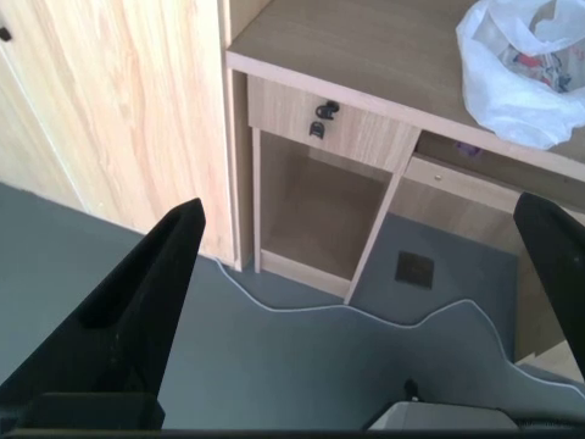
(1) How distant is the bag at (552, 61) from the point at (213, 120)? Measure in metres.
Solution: 0.62 m
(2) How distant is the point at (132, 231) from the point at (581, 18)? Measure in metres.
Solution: 1.22 m
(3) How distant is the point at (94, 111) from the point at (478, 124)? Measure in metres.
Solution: 0.73 m
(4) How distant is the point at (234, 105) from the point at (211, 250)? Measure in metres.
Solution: 0.49 m
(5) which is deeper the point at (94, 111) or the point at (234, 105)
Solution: The point at (94, 111)
